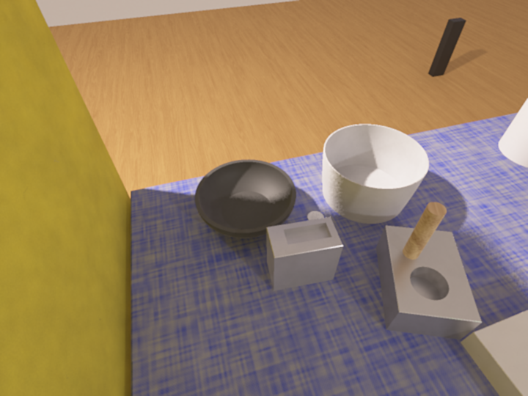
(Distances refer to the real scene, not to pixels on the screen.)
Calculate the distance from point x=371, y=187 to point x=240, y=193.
160 millimetres
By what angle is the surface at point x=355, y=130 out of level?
87°
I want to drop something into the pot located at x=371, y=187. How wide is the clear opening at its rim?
112 millimetres
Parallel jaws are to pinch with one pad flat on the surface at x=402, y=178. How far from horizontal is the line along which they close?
8°
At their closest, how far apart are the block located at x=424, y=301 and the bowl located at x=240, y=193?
96 millimetres
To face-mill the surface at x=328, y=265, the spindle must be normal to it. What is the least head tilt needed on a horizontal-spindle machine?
0°
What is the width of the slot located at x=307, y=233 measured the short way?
17 millimetres
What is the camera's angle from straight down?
43°
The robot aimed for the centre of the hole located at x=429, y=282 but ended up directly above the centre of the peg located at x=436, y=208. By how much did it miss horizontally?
32 millimetres
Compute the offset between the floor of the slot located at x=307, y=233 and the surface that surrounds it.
7 millimetres
